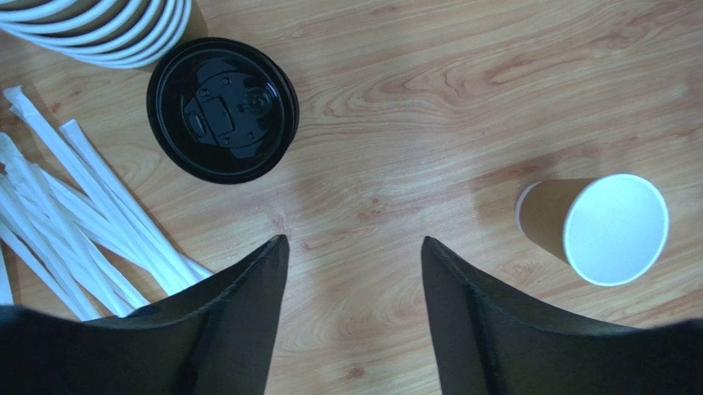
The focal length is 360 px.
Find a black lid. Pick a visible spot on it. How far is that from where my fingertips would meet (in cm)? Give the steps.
Where the fingertips would meet: pixel (354, 246), depth ≈ 14.9 cm
Black lid: pixel (221, 94), depth ≈ 23.6 cm
Ahead = object depth − fingertip depth = 23.6 − 14.9 = 8.7 cm
Right of the fingertips ≈ -8.9 cm
Down from the fingertips ≈ -9.0 cm
Straight-line distance = √(ahead² + right² + down²) = √(8.7² + (-8.9)² + (-9.0)²) = 15.4 cm
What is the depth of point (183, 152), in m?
0.234
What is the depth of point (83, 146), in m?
0.298
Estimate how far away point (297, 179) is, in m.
0.328
